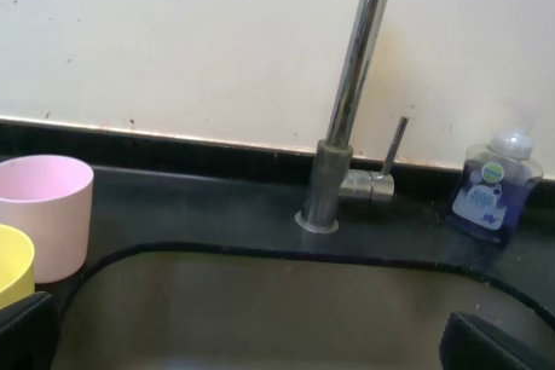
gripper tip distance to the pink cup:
28.2 cm.
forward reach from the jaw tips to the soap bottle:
31.3 cm.
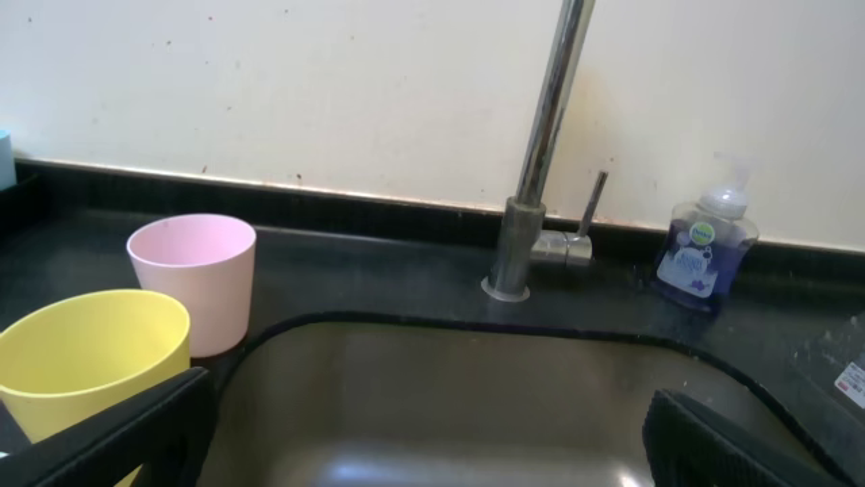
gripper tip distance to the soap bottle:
42.6 cm.
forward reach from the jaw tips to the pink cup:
20.6 cm.
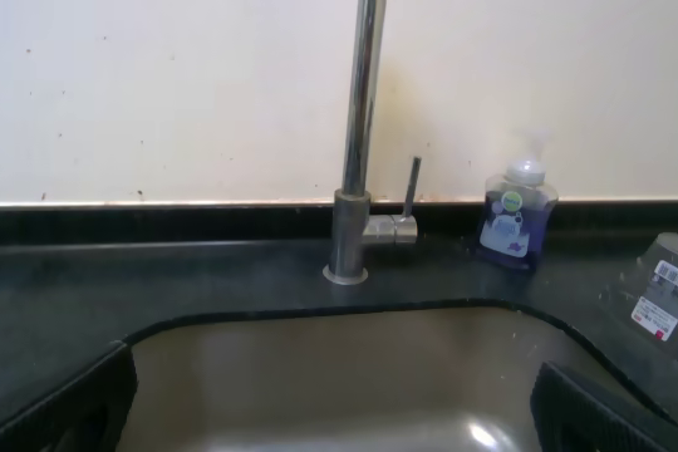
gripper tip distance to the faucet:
30.7 cm.
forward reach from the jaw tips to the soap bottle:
34.3 cm.
